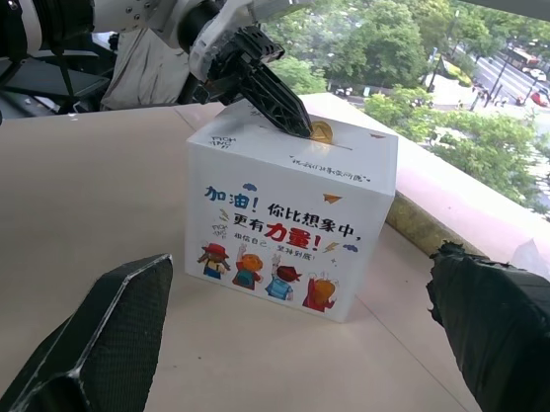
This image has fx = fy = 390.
Report x, y, z in mm for the gold coin, relative to the camera, with axes x right, y down, z forward.
(51, -97, 348)
